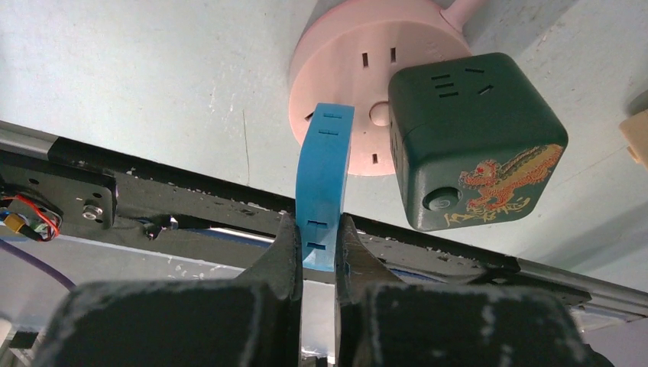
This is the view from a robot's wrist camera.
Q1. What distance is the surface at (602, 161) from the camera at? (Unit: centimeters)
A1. 25.3

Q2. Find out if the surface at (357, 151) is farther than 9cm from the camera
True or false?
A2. true

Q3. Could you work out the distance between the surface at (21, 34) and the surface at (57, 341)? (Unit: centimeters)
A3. 20.7

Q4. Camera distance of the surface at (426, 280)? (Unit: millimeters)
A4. 413

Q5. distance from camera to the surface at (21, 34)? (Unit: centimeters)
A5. 16.6

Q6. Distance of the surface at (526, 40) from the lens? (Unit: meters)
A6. 0.175

